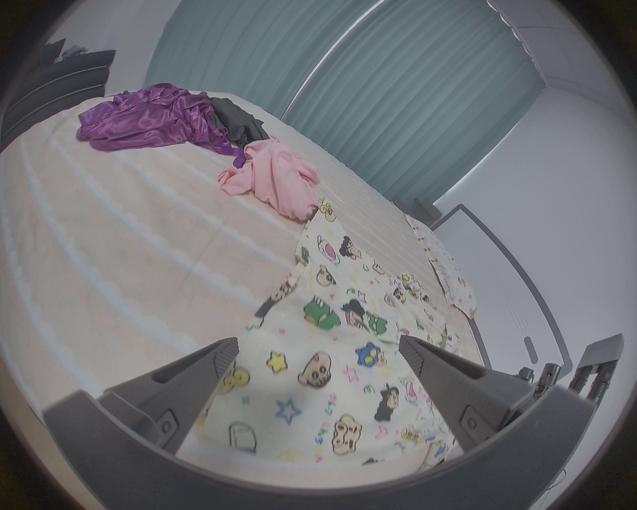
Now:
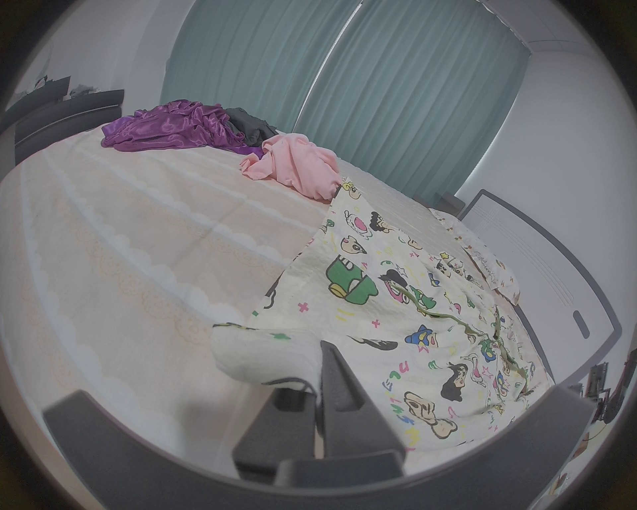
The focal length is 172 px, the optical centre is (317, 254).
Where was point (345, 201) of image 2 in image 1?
[320, 224]
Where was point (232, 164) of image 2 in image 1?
[210, 173]
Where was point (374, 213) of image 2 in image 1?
[346, 238]
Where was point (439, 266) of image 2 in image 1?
[396, 291]
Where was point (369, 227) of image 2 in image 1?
[338, 253]
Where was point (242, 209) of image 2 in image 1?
[218, 241]
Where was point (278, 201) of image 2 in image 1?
[254, 226]
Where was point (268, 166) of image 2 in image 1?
[247, 180]
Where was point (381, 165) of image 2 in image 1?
[368, 163]
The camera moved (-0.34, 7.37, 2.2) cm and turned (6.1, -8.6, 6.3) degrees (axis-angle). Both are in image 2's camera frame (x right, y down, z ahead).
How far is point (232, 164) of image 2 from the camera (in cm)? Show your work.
Match in image 1: (210, 173)
Lens distortion: too large to triangulate
Depth ≈ 29.0 cm
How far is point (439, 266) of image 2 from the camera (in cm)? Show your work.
Match in image 1: (396, 291)
Lens distortion: too large to triangulate
Depth ≈ 29.1 cm
